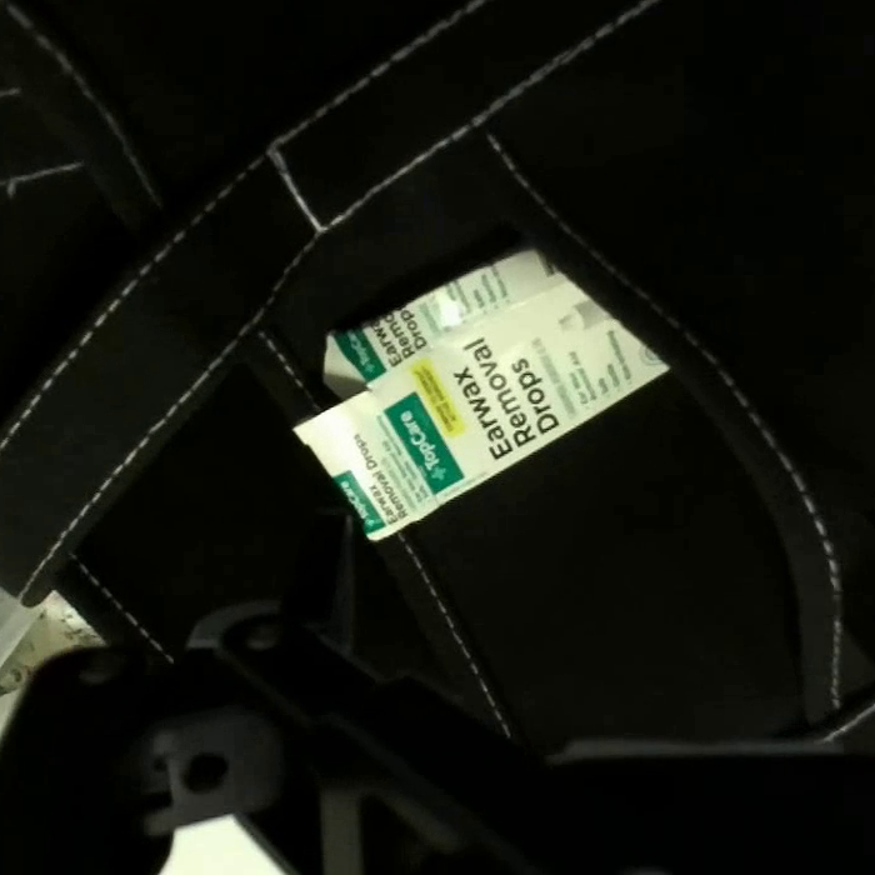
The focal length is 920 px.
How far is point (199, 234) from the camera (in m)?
0.208
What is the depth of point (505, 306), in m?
0.243
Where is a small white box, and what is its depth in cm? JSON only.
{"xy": [499, 399], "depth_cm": 25.0}
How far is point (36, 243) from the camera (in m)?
0.230
